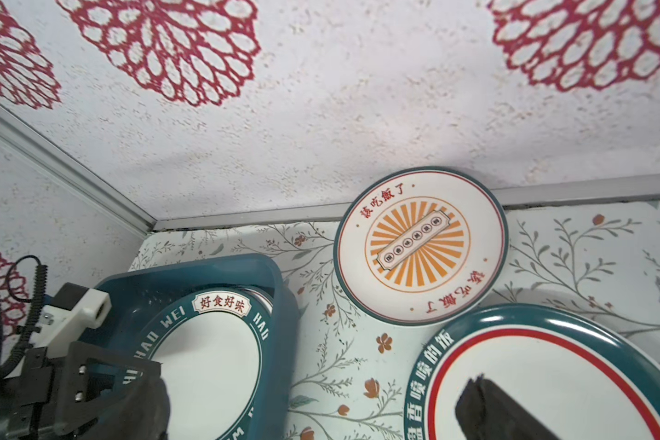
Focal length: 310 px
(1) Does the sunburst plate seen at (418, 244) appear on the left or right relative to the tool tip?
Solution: right
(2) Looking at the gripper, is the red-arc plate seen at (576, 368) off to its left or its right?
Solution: right
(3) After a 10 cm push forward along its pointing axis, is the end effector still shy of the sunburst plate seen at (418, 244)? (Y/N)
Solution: Y
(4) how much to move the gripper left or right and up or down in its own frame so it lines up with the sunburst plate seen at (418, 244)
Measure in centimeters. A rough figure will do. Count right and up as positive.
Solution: [11, -8]
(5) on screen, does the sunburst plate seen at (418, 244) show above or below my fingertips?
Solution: above
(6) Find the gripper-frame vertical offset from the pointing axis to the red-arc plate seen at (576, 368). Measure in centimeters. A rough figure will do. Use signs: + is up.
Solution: -10
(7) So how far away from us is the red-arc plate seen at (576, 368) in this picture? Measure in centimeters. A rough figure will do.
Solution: 23
